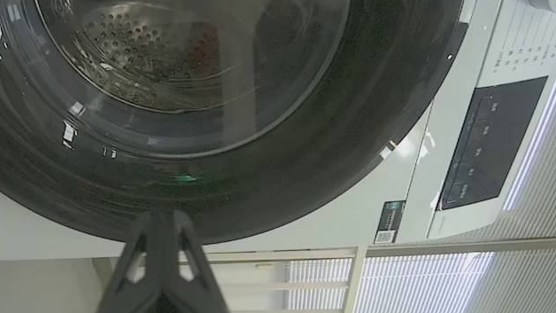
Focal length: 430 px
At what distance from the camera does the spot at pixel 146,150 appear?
The depth is 461 mm.
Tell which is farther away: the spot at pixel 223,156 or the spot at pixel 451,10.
I'd go with the spot at pixel 223,156.
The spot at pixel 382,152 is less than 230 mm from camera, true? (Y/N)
N
